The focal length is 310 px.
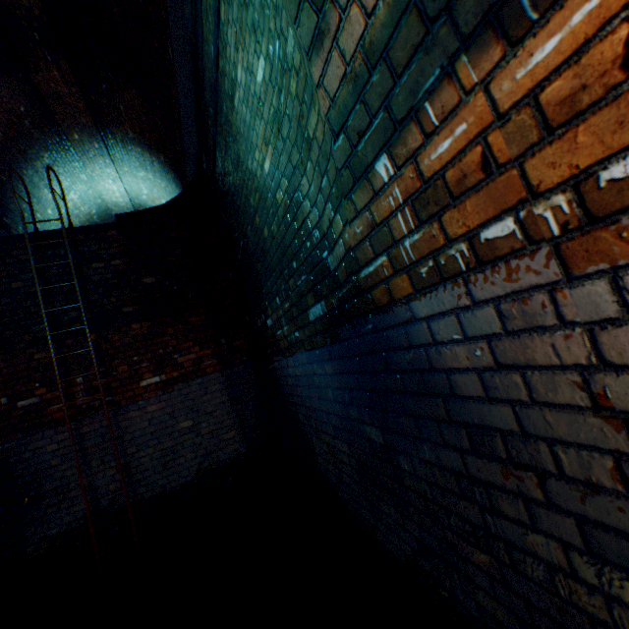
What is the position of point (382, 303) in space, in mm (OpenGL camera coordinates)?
(283, 47, -1301)

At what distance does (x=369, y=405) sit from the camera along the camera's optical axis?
66.6 inches

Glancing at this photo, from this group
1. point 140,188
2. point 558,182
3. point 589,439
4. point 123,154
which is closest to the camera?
point 558,182

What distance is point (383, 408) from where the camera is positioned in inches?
61.1

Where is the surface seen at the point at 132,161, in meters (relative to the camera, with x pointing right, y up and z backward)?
(-5.91, 4.96, -10.20)

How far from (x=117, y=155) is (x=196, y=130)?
22.9 ft

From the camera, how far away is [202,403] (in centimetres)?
477

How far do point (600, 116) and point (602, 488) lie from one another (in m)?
0.76

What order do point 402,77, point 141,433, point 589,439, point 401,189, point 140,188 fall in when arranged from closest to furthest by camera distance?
point 589,439 → point 402,77 → point 401,189 → point 141,433 → point 140,188

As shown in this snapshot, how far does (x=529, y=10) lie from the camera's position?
0.57m

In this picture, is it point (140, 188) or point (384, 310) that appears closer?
point (384, 310)

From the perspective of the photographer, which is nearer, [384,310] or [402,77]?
[402,77]

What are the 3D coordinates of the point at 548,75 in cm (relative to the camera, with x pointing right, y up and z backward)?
(43, 44, -57)

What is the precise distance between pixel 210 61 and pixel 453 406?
3.66 m

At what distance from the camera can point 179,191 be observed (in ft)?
33.8

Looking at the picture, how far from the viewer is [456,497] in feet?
3.92

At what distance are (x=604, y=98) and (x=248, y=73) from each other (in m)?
2.28

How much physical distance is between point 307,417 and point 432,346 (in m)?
2.10

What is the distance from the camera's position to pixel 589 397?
673 mm

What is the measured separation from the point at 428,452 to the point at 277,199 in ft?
5.97

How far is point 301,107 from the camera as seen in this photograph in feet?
4.96

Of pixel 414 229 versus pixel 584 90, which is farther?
pixel 414 229

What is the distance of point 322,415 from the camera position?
2490mm
